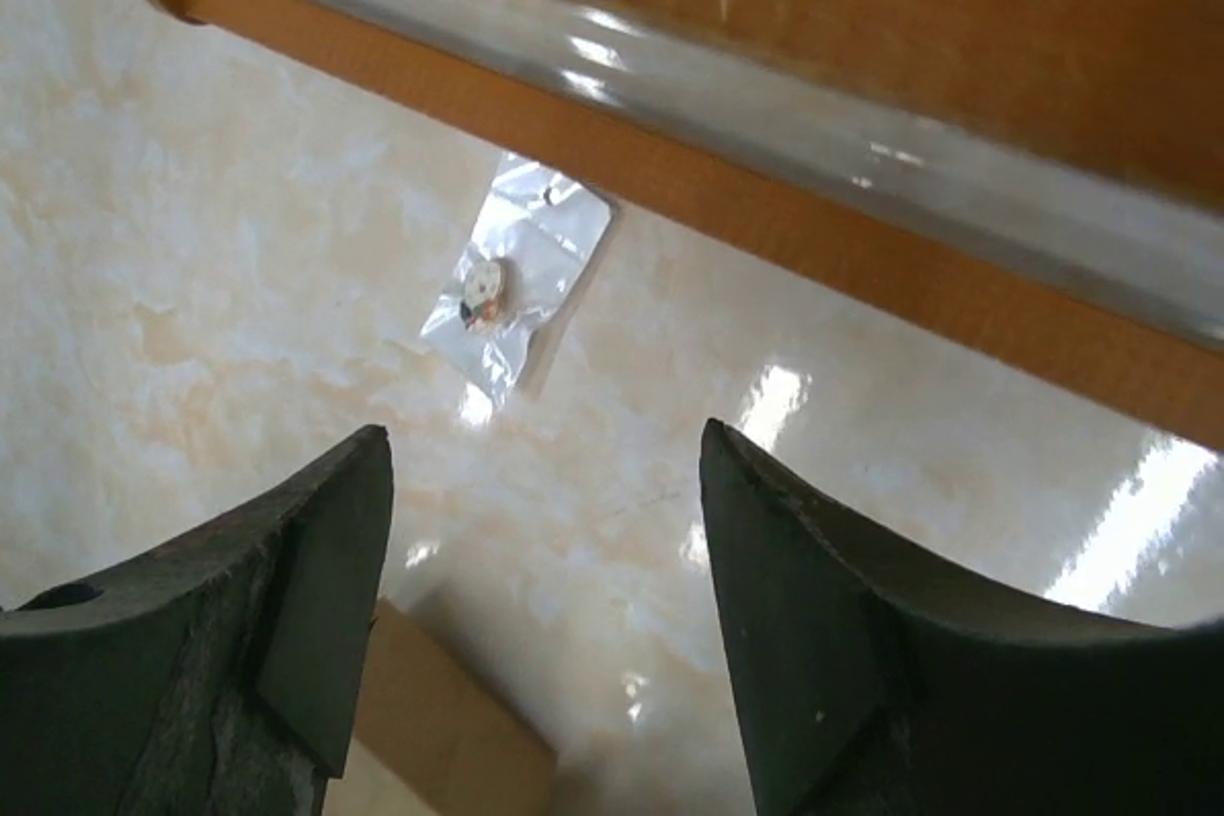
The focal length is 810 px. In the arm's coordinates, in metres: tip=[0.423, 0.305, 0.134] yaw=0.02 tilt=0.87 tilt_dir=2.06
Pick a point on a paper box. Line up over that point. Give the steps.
Paper box: pixel (456, 735)
Spot straight below the gripper: (718, 359)
Error right in the picture ≈ -0.084 m
Error up in the picture ≈ -0.138 m
Picture right, in the arm's axes = (cos(yaw), sin(yaw)) = (cos(0.02), sin(0.02)) = (1.000, 0.020)
Picture up, in the arm's axes = (-sin(yaw), cos(yaw)) = (-0.020, 1.000)
Move = error right · picture right + error up · picture up = -0.084 · (1.000, 0.020) + (-0.138) · (-0.020, 1.000) = (-0.081, -0.140) m
New position = tip + move = (0.423, 0.305) + (-0.081, -0.140) = (0.342, 0.165) m
Distance to move = √((-0.081)² + (-0.140)²) = 0.162 m
Already lined up (within 0.02 m)? 0.162 ≥ 0.02, so no
